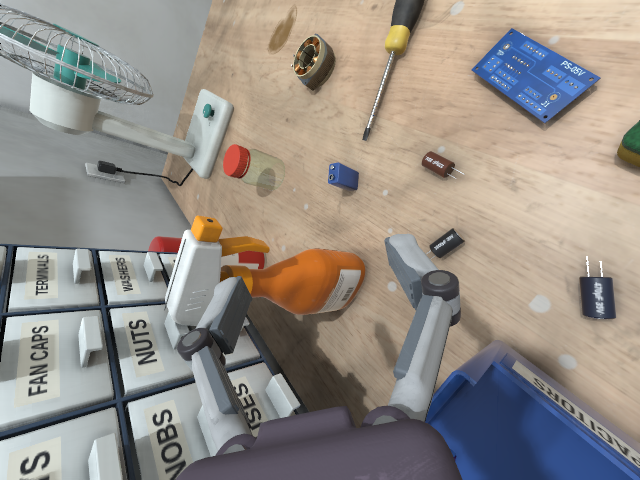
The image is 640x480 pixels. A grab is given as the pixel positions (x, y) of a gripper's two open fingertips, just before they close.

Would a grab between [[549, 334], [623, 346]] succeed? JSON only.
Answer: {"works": false, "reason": "misses"}

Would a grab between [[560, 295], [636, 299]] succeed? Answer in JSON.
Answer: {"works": true}

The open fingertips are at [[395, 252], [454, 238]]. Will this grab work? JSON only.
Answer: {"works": false, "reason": "finger_hits_object"}

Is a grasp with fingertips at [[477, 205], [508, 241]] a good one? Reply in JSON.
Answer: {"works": false, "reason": "misses"}

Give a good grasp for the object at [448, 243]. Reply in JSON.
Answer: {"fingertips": [[437, 229], [461, 259]]}

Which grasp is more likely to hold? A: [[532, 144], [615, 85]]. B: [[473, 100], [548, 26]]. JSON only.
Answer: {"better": "B", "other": "slips"}

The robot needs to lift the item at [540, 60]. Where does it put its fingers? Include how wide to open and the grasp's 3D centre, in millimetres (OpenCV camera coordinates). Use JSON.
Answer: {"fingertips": [[495, 109], [566, 44]], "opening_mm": 66, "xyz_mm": [193, -149, 250]}

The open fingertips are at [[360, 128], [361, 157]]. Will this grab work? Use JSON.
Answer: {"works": false, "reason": "misses"}

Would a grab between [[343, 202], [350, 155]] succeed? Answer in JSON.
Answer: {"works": true}

